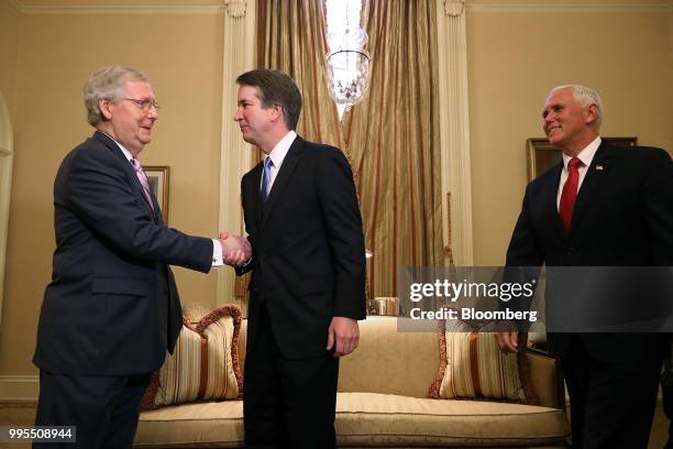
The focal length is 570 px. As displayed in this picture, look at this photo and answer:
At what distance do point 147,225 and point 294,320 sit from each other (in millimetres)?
505

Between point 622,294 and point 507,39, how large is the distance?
12.4 ft

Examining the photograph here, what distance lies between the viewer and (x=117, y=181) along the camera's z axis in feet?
5.35

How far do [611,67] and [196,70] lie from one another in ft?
12.0

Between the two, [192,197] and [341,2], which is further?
[192,197]

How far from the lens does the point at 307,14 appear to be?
4.94m

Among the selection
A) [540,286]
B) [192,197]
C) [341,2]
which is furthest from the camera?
[192,197]

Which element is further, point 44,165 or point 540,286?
point 44,165

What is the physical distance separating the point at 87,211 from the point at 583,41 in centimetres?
473

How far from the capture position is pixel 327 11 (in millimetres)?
4984

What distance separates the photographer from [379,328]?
3000 millimetres

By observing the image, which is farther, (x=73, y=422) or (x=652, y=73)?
(x=652, y=73)

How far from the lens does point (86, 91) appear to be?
1.76 m

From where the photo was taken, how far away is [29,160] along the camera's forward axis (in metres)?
4.91

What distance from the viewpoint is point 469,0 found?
16.4ft

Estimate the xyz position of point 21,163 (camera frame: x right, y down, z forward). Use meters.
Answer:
(-2.73, -0.53, 4.91)

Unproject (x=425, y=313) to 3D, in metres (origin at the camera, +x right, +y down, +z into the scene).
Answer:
(0.51, 0.51, 3.27)

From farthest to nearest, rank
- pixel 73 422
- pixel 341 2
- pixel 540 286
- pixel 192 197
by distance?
pixel 192 197 > pixel 341 2 > pixel 540 286 > pixel 73 422

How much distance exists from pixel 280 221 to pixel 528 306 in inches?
42.1

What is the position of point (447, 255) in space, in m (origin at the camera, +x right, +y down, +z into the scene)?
(0.91, 0.26, 4.67)

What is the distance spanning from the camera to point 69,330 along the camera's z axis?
154 cm

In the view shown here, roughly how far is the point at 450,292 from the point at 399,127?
57.5 inches

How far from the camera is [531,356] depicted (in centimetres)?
274
